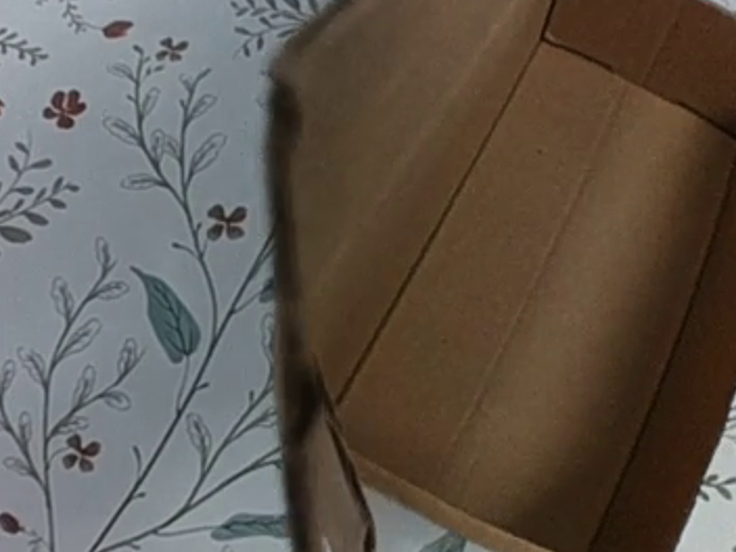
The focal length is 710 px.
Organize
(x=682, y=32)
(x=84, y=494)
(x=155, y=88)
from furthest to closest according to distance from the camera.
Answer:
(x=155, y=88) → (x=682, y=32) → (x=84, y=494)

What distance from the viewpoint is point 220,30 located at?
25.6 cm

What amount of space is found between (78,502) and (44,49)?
0.17 meters

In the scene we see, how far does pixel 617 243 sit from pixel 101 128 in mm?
184

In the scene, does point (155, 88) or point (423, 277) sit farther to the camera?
point (155, 88)

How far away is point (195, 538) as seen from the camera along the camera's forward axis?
0.20m

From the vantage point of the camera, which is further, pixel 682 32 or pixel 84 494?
pixel 682 32

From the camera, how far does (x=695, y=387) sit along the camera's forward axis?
7.41 inches

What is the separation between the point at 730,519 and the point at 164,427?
0.18 m

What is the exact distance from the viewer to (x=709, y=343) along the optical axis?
192 millimetres

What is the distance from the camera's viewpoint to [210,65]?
25.0cm

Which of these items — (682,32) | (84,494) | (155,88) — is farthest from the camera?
(155,88)

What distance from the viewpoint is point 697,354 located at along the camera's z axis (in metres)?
0.20

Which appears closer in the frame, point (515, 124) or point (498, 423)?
point (498, 423)

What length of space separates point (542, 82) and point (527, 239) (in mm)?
63

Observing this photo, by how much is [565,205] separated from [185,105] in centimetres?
13.7

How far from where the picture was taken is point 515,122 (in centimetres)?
24.2

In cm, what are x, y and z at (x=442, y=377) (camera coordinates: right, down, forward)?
(2.2, 3.1, 21.3)

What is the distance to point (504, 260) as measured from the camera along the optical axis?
0.23 meters

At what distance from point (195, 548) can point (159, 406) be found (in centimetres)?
4.4

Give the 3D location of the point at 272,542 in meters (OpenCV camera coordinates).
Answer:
(-0.027, 0.077, 0.196)

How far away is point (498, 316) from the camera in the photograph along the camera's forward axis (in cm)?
21.9

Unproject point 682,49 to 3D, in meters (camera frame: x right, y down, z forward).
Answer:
(0.111, -0.079, 0.226)
